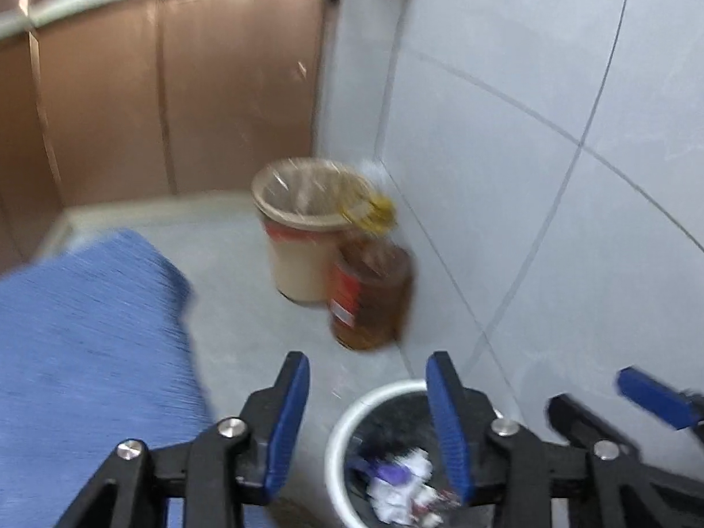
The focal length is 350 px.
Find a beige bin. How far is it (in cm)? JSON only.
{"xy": [304, 198], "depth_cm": 86.1}
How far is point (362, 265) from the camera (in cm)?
67.4
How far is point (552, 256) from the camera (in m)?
0.34
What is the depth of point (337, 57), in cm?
69.4
